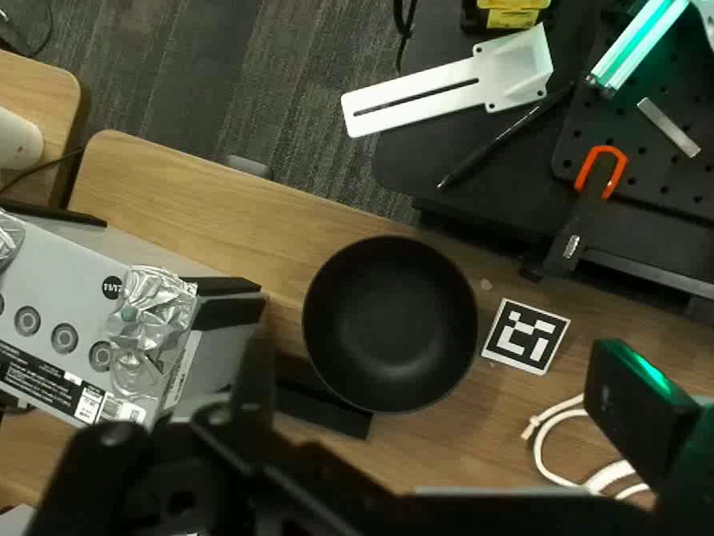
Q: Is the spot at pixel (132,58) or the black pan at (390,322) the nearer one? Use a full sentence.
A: Between the spot at pixel (132,58) and the black pan at (390,322), the one more in the foreground is the black pan at (390,322).
